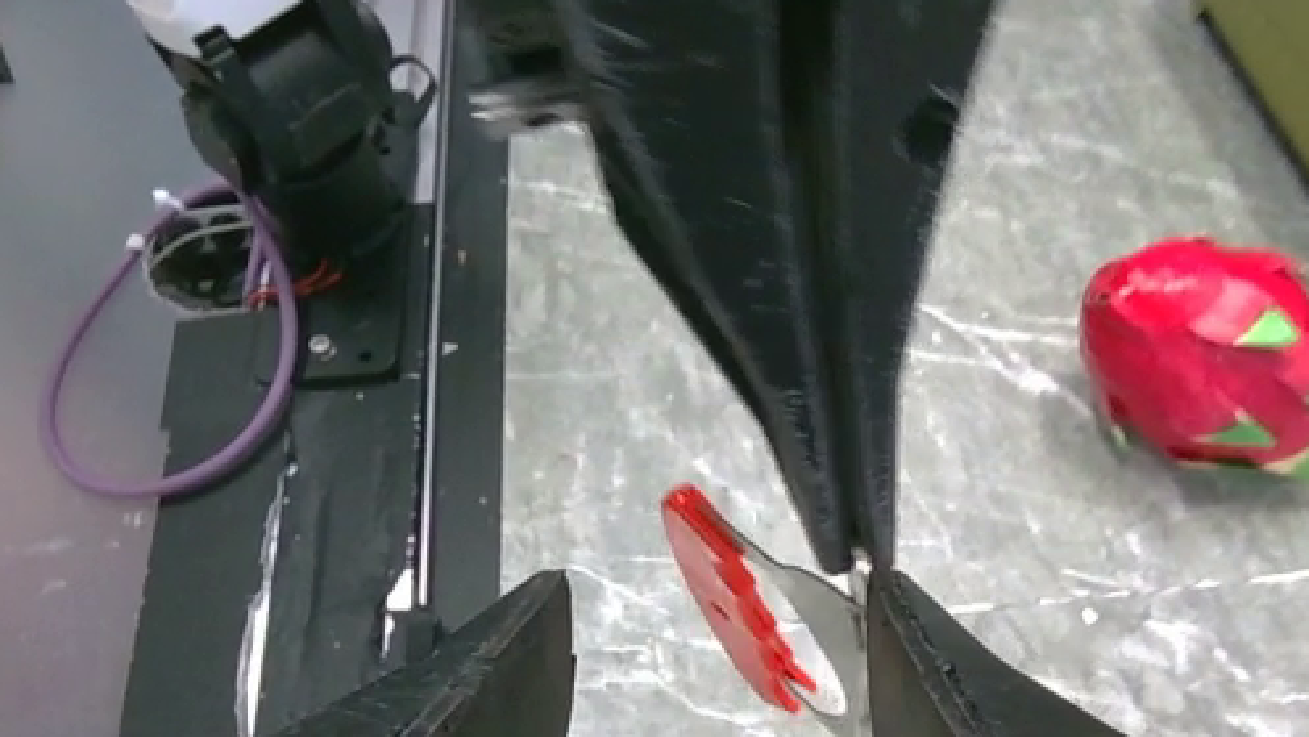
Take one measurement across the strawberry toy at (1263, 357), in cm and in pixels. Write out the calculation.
Actual size ≈ 9.0 cm
Edges: (1244, 465), (1282, 256)
Apparent size = √((1282 - 1244)² + (465 - 256)²) = 212 px
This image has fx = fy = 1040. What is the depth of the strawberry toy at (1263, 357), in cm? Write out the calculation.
Distance = focal length × actual size / apparent size = 1040 × 9.0 / 212 = 44.2 cm
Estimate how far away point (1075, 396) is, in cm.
50.5
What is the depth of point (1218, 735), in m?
0.42
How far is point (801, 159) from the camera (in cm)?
12.8
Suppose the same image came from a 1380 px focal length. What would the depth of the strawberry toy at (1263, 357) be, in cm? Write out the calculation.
Distance = focal length × actual size / apparent size = 1380 × 9.0 / 212 = 58.6 cm
